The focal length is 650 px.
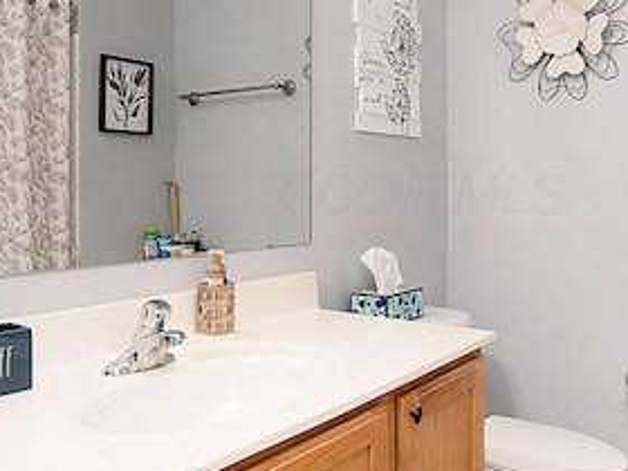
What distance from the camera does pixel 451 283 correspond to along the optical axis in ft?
8.26

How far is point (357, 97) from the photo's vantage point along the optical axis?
2.04m

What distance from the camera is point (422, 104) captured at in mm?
2329

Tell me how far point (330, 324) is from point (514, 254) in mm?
943

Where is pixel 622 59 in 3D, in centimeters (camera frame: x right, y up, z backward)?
(105, 60, -204)

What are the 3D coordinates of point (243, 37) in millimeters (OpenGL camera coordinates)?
(-176, 526, -1726)

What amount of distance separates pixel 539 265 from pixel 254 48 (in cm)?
127

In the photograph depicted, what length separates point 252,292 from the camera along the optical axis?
174cm

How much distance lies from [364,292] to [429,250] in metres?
0.45

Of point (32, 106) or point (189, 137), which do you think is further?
point (189, 137)

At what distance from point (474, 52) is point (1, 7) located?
1.64 m

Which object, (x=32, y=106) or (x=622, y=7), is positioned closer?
(x=32, y=106)

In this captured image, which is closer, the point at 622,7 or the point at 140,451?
the point at 140,451

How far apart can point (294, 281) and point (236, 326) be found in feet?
0.78

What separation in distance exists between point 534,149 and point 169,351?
1.49 metres

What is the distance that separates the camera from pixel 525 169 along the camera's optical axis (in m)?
2.30

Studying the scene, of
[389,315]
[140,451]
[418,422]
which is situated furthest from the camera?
[389,315]

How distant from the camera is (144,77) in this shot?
5.04 feet

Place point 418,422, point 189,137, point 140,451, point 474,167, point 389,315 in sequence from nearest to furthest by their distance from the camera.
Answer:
point 140,451
point 418,422
point 189,137
point 389,315
point 474,167

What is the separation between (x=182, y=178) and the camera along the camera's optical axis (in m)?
1.61

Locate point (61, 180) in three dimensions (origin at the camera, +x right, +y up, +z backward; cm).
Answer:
(-50, 12, -141)

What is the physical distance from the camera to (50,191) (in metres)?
1.40

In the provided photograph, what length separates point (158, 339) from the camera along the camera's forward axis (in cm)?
138
